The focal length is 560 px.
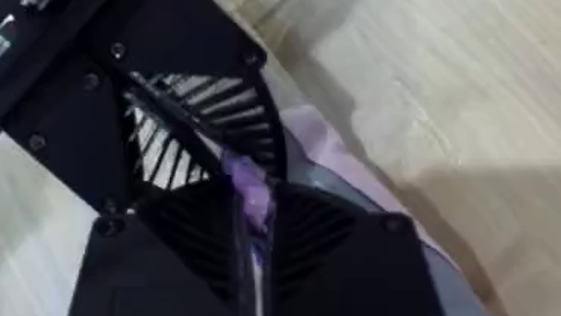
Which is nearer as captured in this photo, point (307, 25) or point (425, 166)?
point (425, 166)

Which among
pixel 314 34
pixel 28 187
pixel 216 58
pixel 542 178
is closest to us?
pixel 216 58

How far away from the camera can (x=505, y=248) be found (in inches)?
11.52

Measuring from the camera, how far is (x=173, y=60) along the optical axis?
0.182 meters

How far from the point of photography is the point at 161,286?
128 mm

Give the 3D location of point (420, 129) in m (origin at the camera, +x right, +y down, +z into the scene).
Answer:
(0.076, -0.015, 0.307)

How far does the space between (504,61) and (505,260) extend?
0.338 feet

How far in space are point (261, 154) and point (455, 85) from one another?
144 mm

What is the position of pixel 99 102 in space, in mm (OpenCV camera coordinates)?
(-61, -19, 183)

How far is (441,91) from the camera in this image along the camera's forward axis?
0.305 m

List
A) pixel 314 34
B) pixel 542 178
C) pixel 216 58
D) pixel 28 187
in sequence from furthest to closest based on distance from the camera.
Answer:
pixel 28 187 > pixel 314 34 > pixel 542 178 > pixel 216 58

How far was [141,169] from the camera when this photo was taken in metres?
0.202

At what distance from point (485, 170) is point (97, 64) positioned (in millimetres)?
208

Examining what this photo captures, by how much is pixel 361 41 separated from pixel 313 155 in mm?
110

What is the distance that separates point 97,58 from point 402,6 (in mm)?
192

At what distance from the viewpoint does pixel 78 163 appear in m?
0.191

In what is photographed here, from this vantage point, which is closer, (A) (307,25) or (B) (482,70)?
(B) (482,70)

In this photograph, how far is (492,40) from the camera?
299 mm

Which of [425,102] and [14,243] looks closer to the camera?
[425,102]

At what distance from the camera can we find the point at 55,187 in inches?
14.69

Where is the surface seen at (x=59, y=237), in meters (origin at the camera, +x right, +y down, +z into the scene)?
(-0.150, 0.054, 0.370)

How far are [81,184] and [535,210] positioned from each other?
22.2cm

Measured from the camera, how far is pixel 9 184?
384 millimetres
